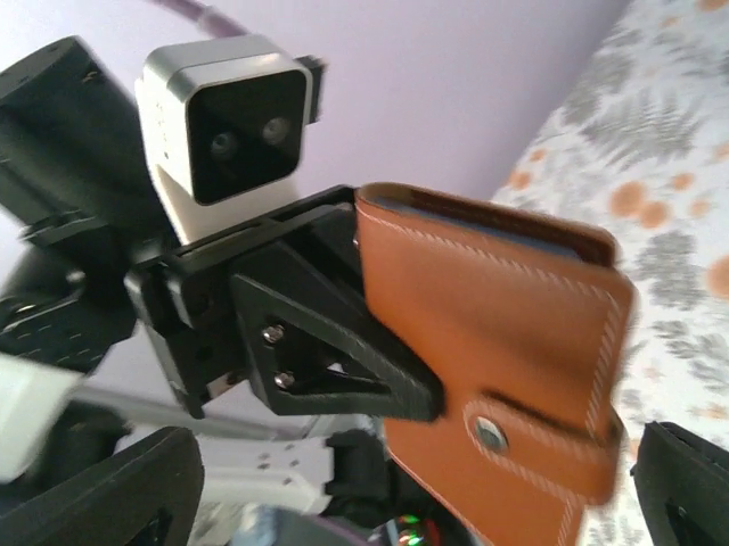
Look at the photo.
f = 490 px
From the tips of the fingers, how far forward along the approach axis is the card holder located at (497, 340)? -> 1.2 inches more.
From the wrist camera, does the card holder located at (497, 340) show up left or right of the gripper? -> Right!
